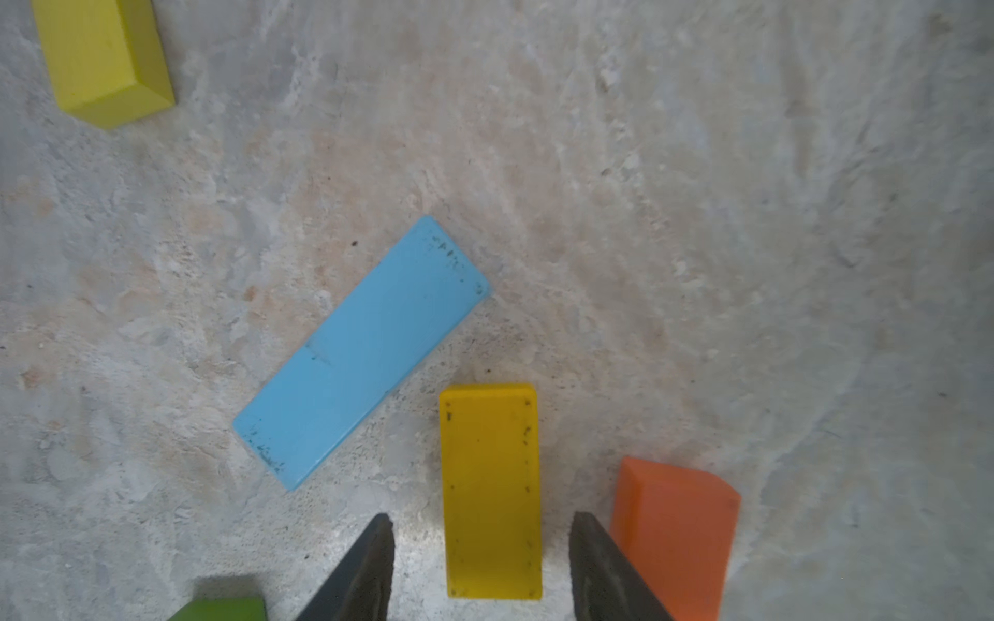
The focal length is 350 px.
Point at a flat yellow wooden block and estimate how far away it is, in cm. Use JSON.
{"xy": [488, 457], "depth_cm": 10.0}
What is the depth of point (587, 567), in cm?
8.1
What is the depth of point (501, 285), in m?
0.114
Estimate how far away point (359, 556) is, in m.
0.075
